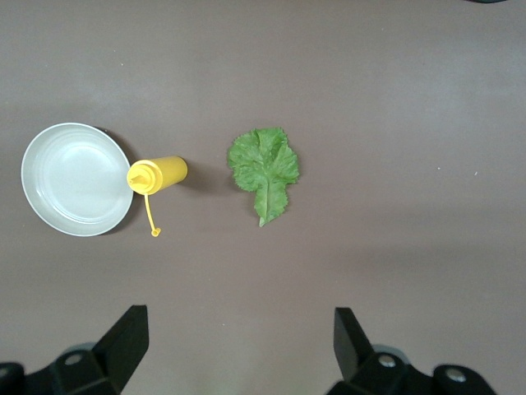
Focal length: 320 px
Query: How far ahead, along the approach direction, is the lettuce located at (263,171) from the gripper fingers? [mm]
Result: ~388 mm
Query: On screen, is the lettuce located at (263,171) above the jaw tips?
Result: yes
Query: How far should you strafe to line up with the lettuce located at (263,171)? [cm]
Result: right: 1 cm
